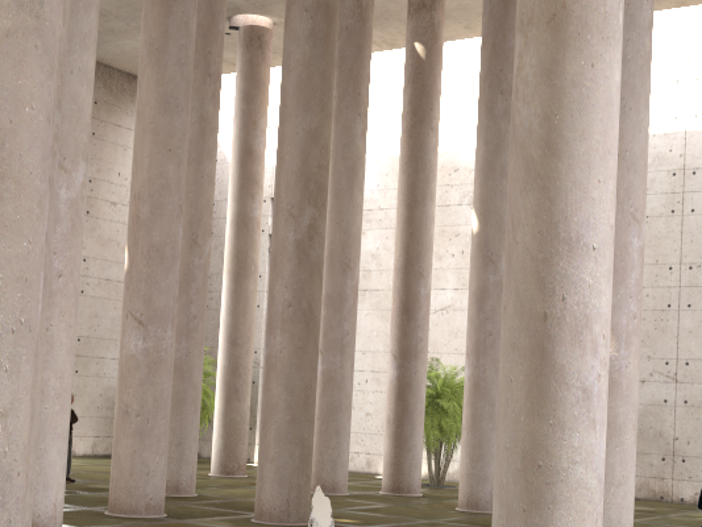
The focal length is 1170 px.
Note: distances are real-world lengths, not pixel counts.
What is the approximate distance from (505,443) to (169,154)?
32.4 feet

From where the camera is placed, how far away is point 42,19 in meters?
8.40

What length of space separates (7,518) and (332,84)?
34.9 ft

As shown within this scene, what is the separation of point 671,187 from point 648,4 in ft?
35.2

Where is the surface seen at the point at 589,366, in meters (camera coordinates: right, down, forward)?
(1.69, 0.74, 8.26)

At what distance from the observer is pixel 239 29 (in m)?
27.4

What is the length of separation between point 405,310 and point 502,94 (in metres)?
4.98

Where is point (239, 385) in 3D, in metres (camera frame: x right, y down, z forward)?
(-2.52, 2.74, 26.16)

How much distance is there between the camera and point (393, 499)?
21938mm

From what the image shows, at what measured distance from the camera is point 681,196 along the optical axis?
26005 mm

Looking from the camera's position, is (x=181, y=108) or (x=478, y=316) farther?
(x=478, y=316)

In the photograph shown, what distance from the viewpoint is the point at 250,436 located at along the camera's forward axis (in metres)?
31.9

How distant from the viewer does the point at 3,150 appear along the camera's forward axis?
8.14 metres

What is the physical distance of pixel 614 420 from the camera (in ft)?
50.1

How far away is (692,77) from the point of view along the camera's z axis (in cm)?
2625

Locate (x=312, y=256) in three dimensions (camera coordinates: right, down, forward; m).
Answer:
(-0.55, -0.10, 16.96)

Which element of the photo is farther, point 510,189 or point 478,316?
point 478,316

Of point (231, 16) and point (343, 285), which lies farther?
point (231, 16)

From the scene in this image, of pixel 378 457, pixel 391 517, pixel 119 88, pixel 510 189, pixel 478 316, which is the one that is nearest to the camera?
pixel 510 189

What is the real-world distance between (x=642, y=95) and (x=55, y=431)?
8.82 meters

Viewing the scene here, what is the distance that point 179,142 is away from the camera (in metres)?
17.2

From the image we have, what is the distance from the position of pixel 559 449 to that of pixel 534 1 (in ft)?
10.7

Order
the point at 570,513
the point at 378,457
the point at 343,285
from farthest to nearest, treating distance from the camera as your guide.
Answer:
the point at 378,457
the point at 343,285
the point at 570,513
